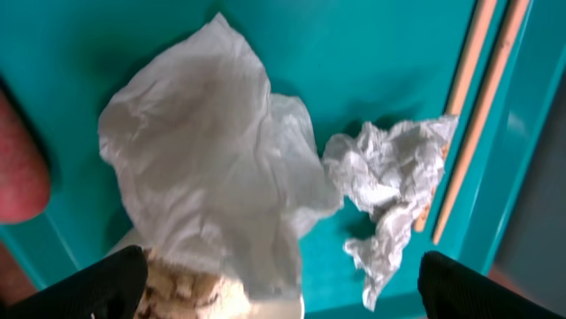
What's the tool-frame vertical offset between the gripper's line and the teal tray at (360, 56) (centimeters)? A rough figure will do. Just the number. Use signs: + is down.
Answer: -6
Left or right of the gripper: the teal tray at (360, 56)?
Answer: right
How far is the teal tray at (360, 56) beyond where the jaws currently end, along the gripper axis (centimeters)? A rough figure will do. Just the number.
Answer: 8
